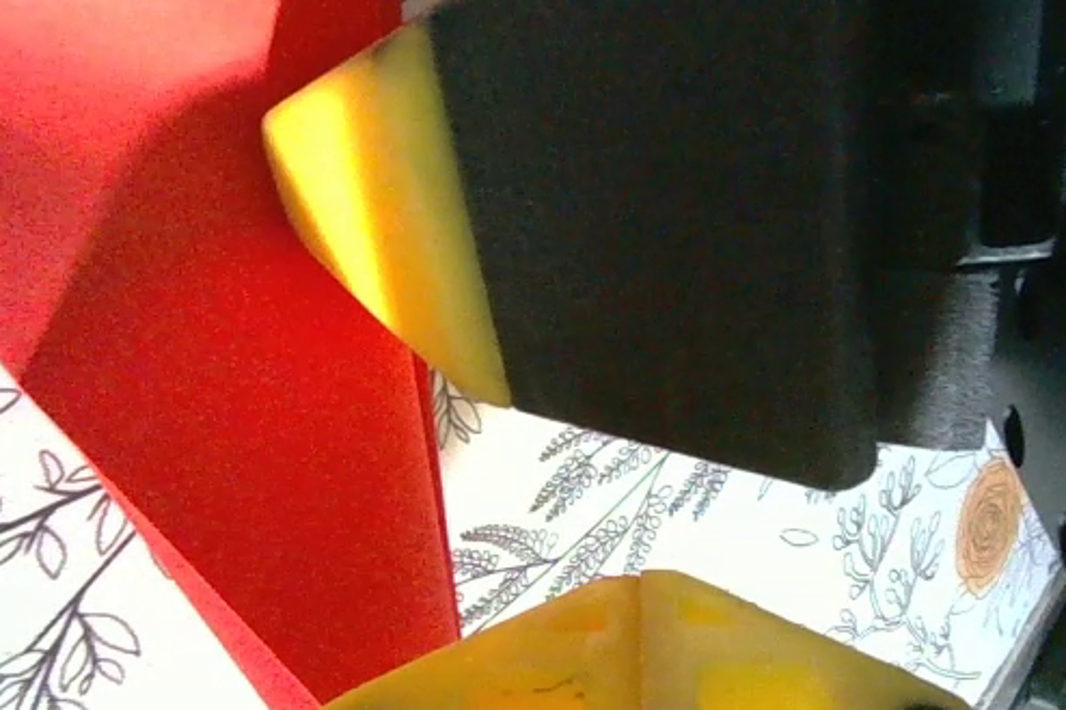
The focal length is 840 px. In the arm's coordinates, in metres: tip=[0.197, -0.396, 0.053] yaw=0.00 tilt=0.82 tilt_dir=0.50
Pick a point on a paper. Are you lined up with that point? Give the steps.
Paper: pixel (89, 706)
Where the gripper would land if it went straight down: (467, 535)
Gap right in the picture ≈ -0.048 m
Gap up in the picture ≈ -0.008 m
Picture right, in the arm's axes = (cos(yaw), sin(yaw)) = (cos(0.00), sin(0.00)) = (1.000, 0.000)
Picture up, in the arm's axes = (-sin(yaw), cos(yaw)) = (0.000, 1.000)
Move = gap right × picture right + gap up × picture up = -0.048 × (1.000, 0.000) + (-0.008) × (0.000, 1.000) = (-0.048, -0.008) m
Goal = tip + move = (0.197, -0.396) + (-0.048, -0.008) = (0.149, -0.404) m
Length of the move = √((-0.048)² + (-0.008)²) = 0.049 m
Lined up (within 0.02 m)? 0.049 ≥ 0.02, so no
